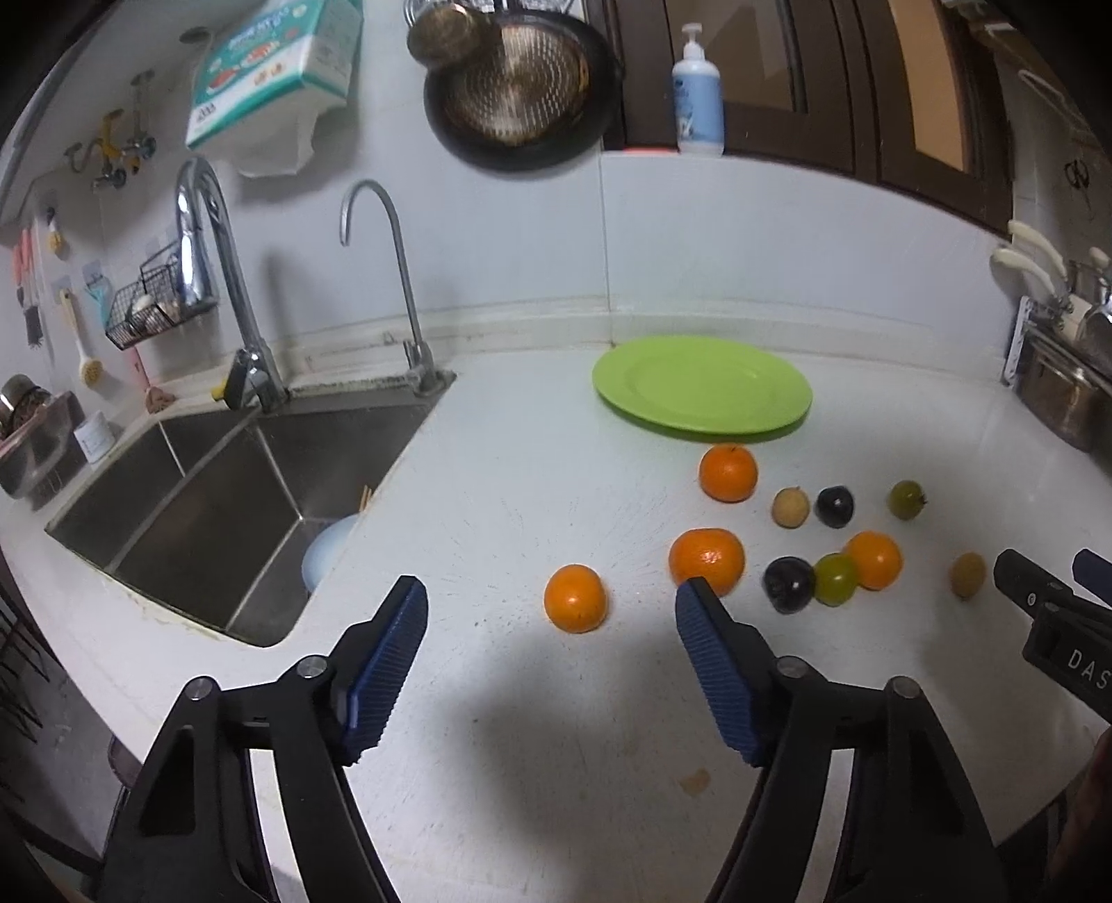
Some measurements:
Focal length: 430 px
Shifting the bigger orange at (573,594) onto where the orange fruit at (712,553) is means going, along the camera's axes, 6.7 cm to the right, 1.8 cm up and 0.1 cm back.
versus the orange fruit at (712,553), the green plate at (696,383) in camera depth: farther
Left/right direction to push the green fruit at (835,572) to the bigger orange at (573,594): left.
the depth move for the green fruit at (835,572) to reach the green plate at (696,383), relative to the camera, is farther
